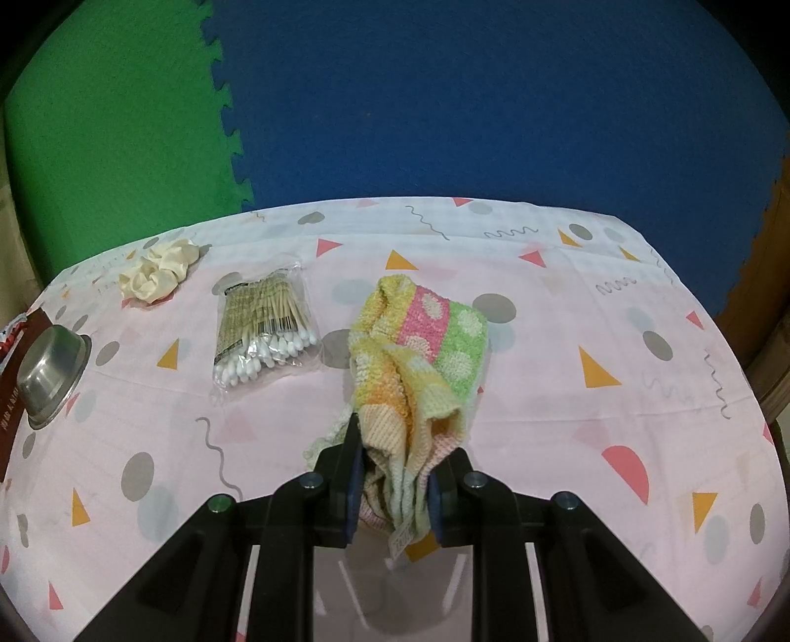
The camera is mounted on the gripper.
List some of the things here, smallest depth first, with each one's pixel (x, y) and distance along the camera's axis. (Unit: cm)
cotton swab pack: [266, 324], 17.0 cm
cream scrunchie: [157, 274], 22.8 cm

